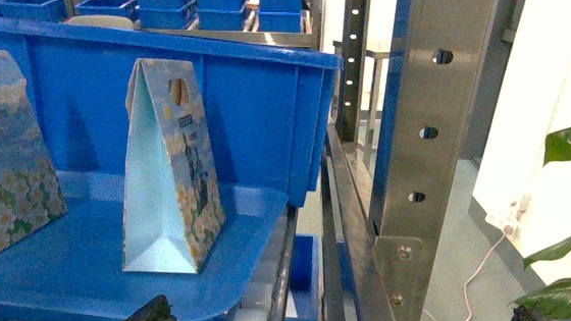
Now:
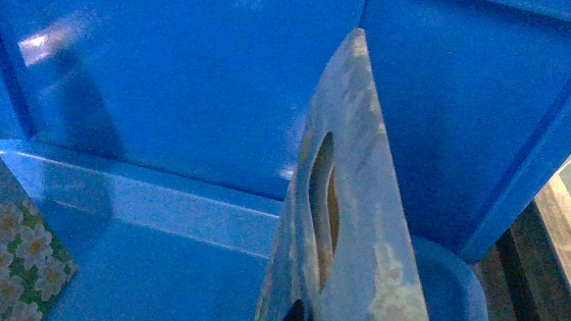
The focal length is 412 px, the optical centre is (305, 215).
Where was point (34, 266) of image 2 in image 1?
[49, 192]
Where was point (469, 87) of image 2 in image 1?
[256, 99]
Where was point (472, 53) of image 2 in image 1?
[252, 84]
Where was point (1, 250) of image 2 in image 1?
[37, 174]
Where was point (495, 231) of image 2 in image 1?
[299, 180]
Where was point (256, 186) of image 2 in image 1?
hidden
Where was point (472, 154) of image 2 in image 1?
[270, 133]
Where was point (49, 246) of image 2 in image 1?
[56, 188]
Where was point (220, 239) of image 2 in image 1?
hidden
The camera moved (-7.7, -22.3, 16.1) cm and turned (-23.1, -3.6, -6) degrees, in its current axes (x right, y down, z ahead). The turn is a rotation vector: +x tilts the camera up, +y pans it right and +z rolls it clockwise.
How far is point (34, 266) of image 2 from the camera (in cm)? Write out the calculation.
In image 1: (49, 192)
Lens distortion: small
Corrected for the turn = (49, 192) rotated by (23.1, 3.6, 6) degrees = (68, -13)
Parallax in y = -13 - 266 = -279 px
Pixels from centre = -13 - 215 = -228 px
Depth = (focal length * move down - pixels from centre * move ahead) / parallax = (412 * (-22.3) - (-228) * 16.1) / (-279) = (-9187.6 - (-3670.8)) / (-279) = -5516.8 / (-279) = 19.8 cm
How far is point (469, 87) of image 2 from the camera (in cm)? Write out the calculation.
In image 1: (256, 99)
Lens distortion: small
Corrected for the turn = (256, 99) rotated by (23.1, 3.6, 6) degrees = (299, -120)
Parallax in y = -120 - 87 = -207 px
Pixels from centre = -120 - 215 = -335 px
Depth = (focal length * move down - pixels from centre * move ahead) / parallax = (412 * (-22.3) - (-335) * 16.1) / (-207) = (-9187.6 - (-5393.5)) / (-207) = -3794.1 / (-207) = 18.3 cm
